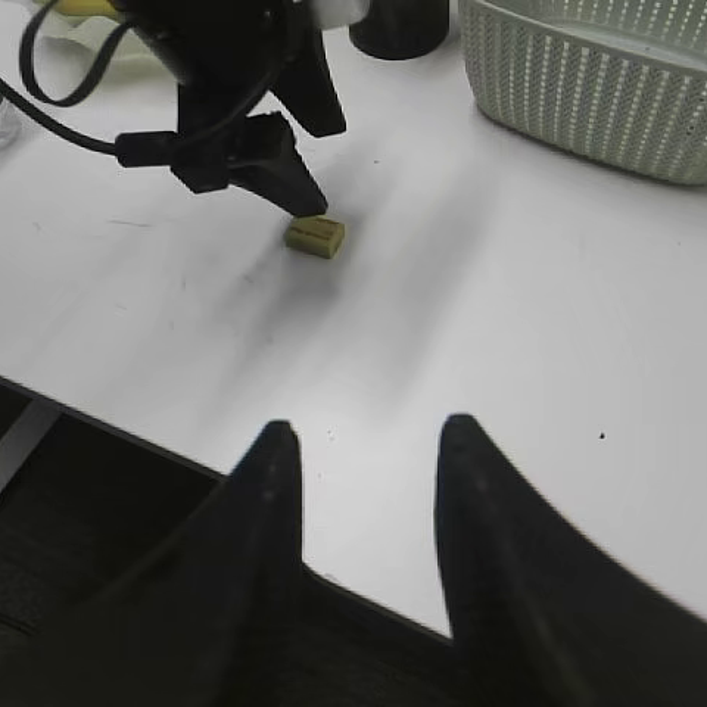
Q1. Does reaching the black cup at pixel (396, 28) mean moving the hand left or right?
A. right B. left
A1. A. right

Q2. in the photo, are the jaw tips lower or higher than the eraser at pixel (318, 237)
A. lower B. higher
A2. A. lower

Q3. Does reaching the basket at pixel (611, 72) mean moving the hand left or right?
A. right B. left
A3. A. right

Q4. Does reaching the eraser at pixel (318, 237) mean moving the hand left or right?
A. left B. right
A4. A. left

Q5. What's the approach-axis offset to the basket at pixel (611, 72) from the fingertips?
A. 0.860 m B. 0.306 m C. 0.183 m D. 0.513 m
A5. B. 0.306 m

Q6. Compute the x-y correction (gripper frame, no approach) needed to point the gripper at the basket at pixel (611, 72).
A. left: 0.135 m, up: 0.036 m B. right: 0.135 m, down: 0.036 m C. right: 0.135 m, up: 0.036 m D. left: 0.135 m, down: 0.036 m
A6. C. right: 0.135 m, up: 0.036 m

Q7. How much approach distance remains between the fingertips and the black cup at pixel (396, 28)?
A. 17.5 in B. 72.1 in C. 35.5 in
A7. A. 17.5 in

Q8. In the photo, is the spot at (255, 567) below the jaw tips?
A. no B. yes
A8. B. yes

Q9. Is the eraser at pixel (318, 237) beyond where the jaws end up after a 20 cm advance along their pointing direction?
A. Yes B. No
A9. A. Yes

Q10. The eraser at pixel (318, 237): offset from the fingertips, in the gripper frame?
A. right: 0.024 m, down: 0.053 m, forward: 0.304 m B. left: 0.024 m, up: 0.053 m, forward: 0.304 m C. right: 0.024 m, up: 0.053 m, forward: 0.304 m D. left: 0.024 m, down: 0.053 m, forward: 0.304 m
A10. D. left: 0.024 m, down: 0.053 m, forward: 0.304 m

